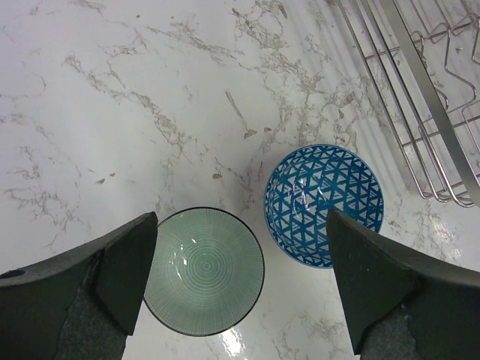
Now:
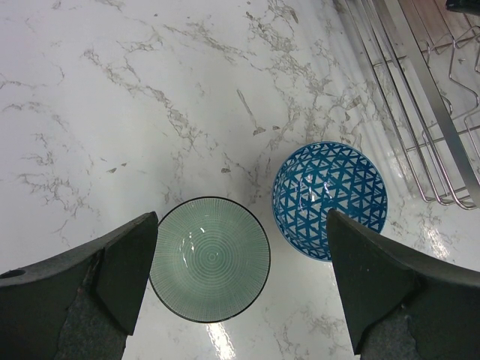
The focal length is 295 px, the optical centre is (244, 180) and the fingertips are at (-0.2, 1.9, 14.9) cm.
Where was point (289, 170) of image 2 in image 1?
[281, 175]
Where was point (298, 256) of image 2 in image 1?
[292, 264]
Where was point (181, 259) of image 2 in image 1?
[175, 271]
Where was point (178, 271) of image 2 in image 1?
[172, 283]
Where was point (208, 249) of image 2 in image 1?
[202, 258]
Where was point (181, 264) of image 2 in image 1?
[174, 275]
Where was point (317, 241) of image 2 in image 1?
[313, 246]
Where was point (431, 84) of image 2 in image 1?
[425, 76]
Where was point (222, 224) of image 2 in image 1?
[215, 233]
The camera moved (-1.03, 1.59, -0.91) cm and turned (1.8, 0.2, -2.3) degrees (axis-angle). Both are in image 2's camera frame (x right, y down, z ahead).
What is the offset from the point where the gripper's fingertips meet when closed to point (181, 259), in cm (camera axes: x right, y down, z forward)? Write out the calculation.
Match in image 1: (175, 271)
Lens distortion: small
Without the rotation = (175, 271) rotated by (-1.8, -0.2, 2.3) degrees = (169, 278)
Shift in y = 278 - 259 = 19 px
Pixels from centre = 278 - 180 = 98 px
Depth = (focal length * move down - pixels from centre * move ahead) / shift = (295 * 1.59 - 98 * (-0.91)) / 19 = (469.05 - (-89.18)) / 19 = 558.23 / 19 = 29.4 cm
Right of the camera = (x - centre x) * depth / focal length = (181 - 244) * 29.4 / 295 = -6.3 cm
Down from the camera = (y - centre y) * depth / focal length = (259 - 180) * 29.4 / 295 = 7.9 cm
Offset = (right, down, depth) - fingertips = (-6.3, 7.9, 29.4) - (-0.2, 1.9, 14.9) = (-6.1, 6.0, 14.5) cm
Is that point where the fingertips would close? no
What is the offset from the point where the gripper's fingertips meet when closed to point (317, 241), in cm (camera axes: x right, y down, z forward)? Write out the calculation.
Match in image 1: (313, 246)
Lens distortion: small
Without the rotation = (313, 246) rotated by (-1.8, -0.2, 2.3) degrees = (310, 258)
Shift in y = 258 - 241 = 17 px
Pixels from centre = 258 - 180 = 78 px
Depth = (focal length * move down - pixels from centre * move ahead) / shift = (295 * 1.59 - 78 * (-0.91)) / 17 = (469.05 - (-70.98)) / 17 = 540.03 / 17 = 31.8 cm
Right of the camera = (x - centre x) * depth / focal length = (317 - 244) * 31.8 / 295 = 7.9 cm
Down from the camera = (y - centre y) * depth / focal length = (241 - 180) * 31.8 / 295 = 6.6 cm
Offset = (right, down, depth) - fingertips = (7.9, 6.6, 31.8) - (-0.2, 1.9, 14.9) = (8.1, 4.7, 16.9) cm
Is that point where the fingertips would close? no
